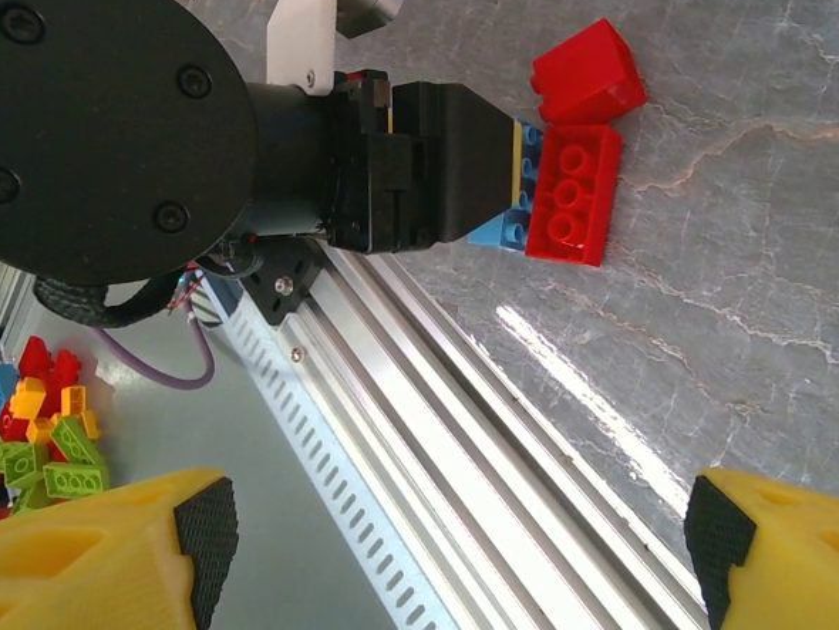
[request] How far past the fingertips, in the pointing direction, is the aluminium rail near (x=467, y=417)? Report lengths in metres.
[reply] Approx. 0.177 m
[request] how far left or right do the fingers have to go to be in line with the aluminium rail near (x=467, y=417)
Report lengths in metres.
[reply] 0.005 m to the right
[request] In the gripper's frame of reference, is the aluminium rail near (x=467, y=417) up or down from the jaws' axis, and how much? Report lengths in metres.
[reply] 0.130 m down
